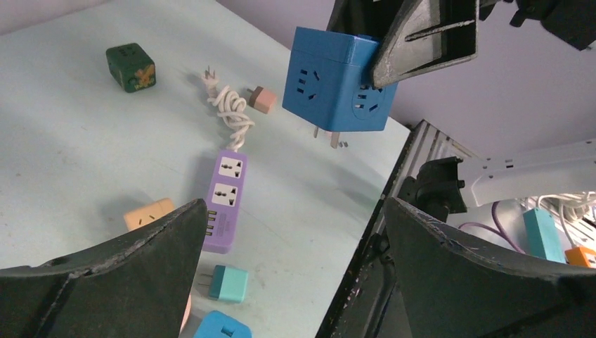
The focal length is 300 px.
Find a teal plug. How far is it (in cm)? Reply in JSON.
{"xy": [229, 284], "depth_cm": 38.9}
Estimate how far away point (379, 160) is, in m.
0.65
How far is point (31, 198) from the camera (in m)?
0.39
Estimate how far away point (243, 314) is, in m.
0.40
